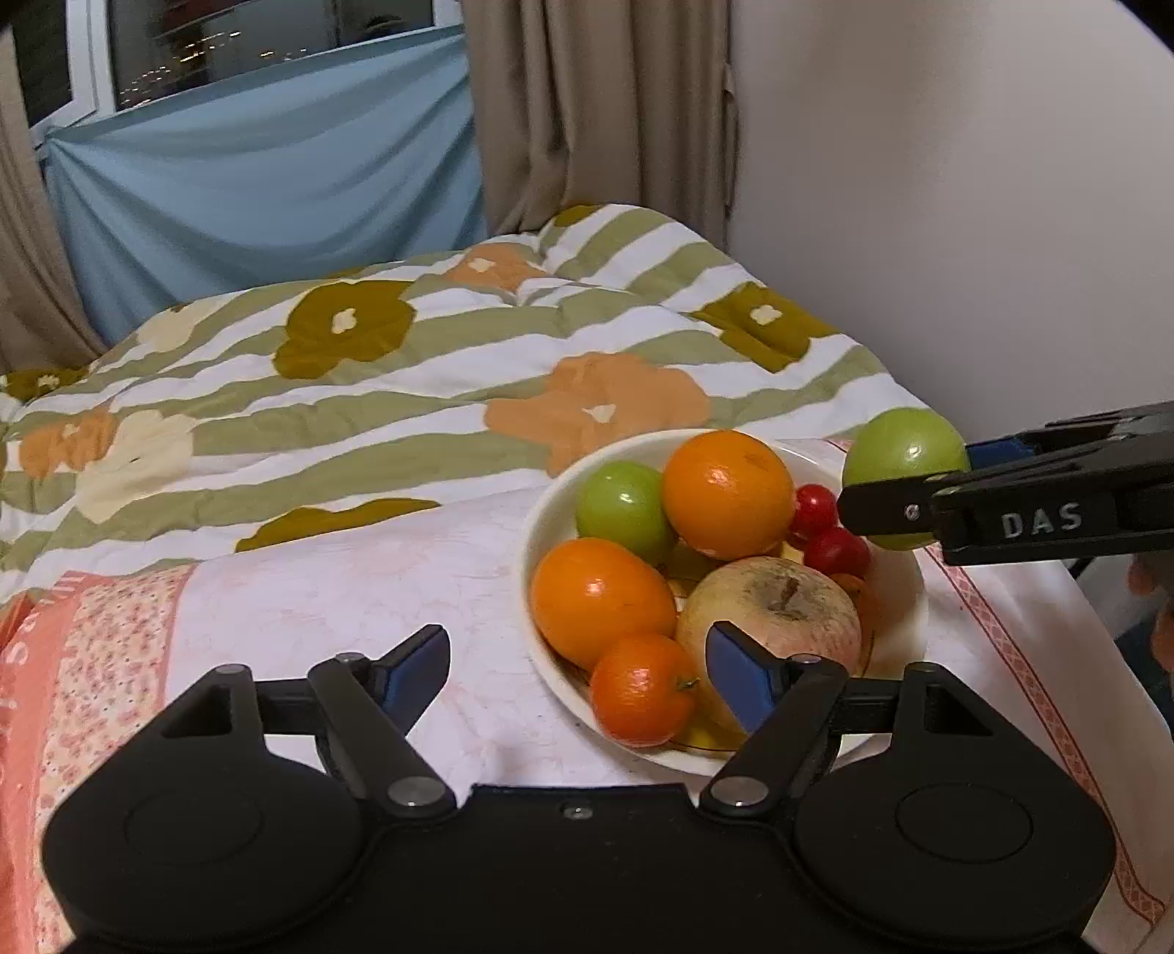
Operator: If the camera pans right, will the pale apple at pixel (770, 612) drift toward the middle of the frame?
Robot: yes
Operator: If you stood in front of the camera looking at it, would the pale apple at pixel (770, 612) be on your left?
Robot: yes
